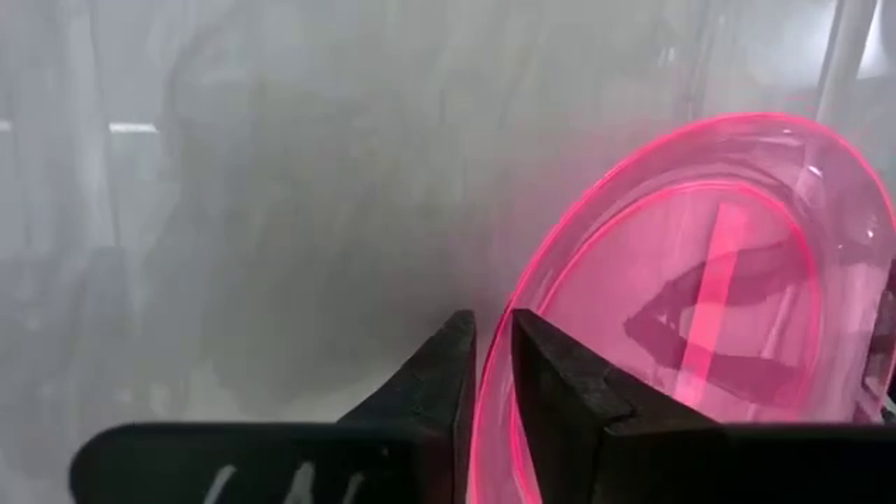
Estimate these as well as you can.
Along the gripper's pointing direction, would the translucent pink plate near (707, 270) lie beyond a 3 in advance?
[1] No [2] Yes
1
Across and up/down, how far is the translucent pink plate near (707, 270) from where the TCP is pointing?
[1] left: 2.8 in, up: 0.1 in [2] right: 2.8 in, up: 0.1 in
2
